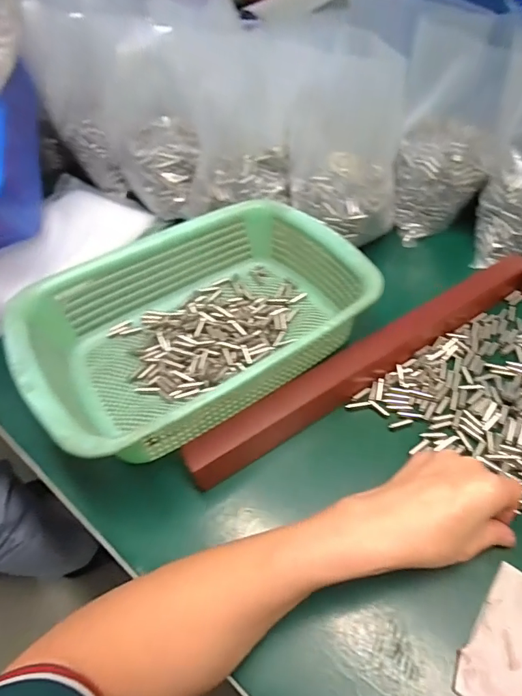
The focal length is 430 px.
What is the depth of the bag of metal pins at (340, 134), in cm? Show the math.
Edges: (357, 28), (343, 237)
True size ≈ 24.0 cm
Size in the image = √((357 - 343)² + (237 - 28)²) = 209 px
Depth = focal length · true size / size in the image = 430 · 24.0 / 209 = 49.4 cm
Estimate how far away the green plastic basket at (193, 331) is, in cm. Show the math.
Edges: (28, 407), (354, 245)
True size ≈ 34.9 cm
Size in the image = √((354 - 28)² + (407 - 245)²) = 364 px
Depth = focal length · true size / size in the image = 430 · 34.9 / 364 = 41.2 cm
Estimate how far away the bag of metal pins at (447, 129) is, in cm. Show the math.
Edges: (451, 11), (413, 245)
True size ≈ 28.8 cm
Size in the image = √((451 - 413)² + (245 - 11)²) = 237 px
Depth = focal length · true size / size in the image = 430 · 28.8 / 237 = 52.3 cm
